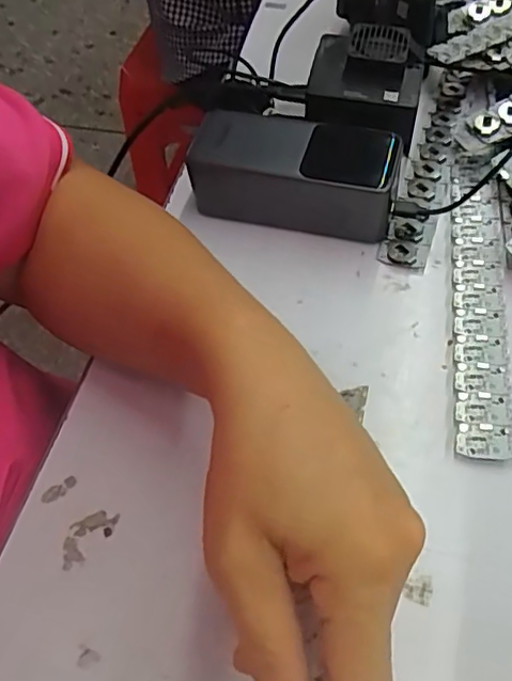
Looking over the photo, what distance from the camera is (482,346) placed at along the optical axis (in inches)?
12.95

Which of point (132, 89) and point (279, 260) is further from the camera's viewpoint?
point (132, 89)

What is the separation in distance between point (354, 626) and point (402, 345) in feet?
0.606

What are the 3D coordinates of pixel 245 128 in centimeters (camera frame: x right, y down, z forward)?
(-0.6, -13.5, 37.8)

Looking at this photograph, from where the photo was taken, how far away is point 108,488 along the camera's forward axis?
0.320 metres

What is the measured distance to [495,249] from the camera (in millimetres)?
364

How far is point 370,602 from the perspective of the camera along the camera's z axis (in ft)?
0.617

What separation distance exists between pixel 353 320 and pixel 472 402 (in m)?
0.085

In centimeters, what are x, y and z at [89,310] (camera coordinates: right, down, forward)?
(-8.3, -1.6, 31.3)

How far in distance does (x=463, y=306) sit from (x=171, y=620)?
227 mm

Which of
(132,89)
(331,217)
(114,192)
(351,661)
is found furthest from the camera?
(132,89)

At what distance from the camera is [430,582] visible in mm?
277

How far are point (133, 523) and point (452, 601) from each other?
0.513 feet

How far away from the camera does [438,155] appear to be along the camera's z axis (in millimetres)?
406

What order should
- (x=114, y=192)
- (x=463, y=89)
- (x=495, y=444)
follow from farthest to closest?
1. (x=463, y=89)
2. (x=114, y=192)
3. (x=495, y=444)

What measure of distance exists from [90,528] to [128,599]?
0.040 metres

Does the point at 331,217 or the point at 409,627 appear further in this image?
the point at 331,217

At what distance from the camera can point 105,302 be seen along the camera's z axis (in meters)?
0.301

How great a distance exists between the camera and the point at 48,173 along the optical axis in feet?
1.067

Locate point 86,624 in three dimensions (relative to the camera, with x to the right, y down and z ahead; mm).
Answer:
(-76, 128, 287)

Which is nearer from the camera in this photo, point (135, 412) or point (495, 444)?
point (495, 444)

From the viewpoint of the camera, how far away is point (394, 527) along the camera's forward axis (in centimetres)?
19.8

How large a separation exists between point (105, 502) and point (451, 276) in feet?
0.770
